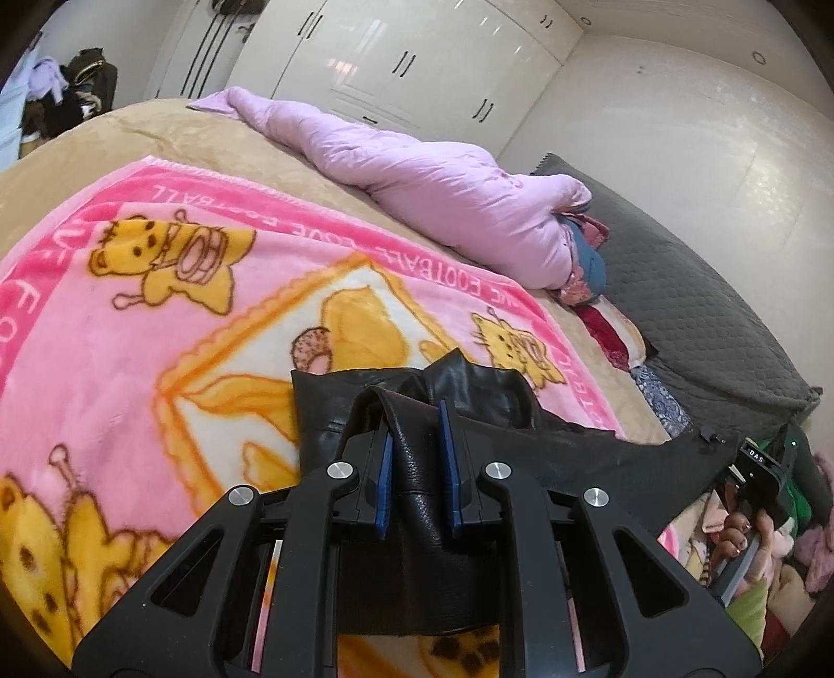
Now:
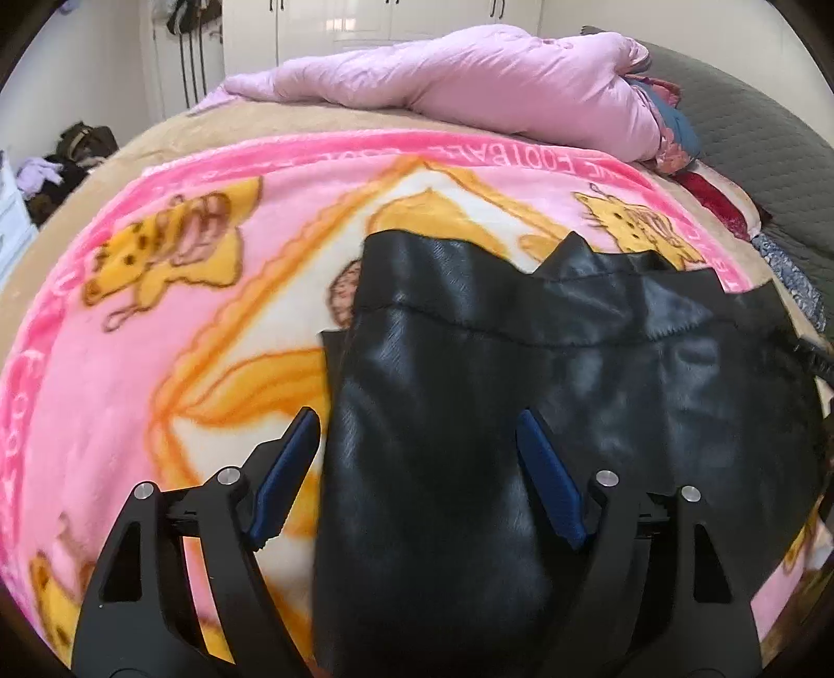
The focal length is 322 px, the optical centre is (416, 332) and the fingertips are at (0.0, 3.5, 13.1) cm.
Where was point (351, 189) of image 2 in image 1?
[315, 269]
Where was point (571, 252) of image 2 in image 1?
[452, 361]
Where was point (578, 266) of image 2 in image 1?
[454, 371]
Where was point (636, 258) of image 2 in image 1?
[501, 373]
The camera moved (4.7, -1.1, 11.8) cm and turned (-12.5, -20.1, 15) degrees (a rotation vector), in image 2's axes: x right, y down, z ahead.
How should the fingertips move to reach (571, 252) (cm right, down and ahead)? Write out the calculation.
Match in image 1: (452, 361)
Lens distortion: too large to triangulate
Depth ≈ 20.7 cm
Right of the camera ≈ 11.1 cm
Down from the camera ≈ -5.7 cm
From the fingertips = (right, down, depth) - fingertips = (11.1, -5.7, 20.7) - (0.0, 3.5, 13.1) = (11.1, -9.2, 7.6) cm
Is that point where the fingertips would close? no
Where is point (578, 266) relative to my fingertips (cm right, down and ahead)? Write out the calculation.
Match in image 1: (454, 371)
Lens distortion: too large to triangulate
Depth ≈ 19.6 cm
Right of the camera ≈ 11.0 cm
Down from the camera ≈ -4.5 cm
From the fingertips = (right, down, depth) - fingertips = (11.0, -4.5, 19.6) - (0.0, 3.5, 13.1) = (11.0, -8.0, 6.5) cm
Is that point where the fingertips would close? no
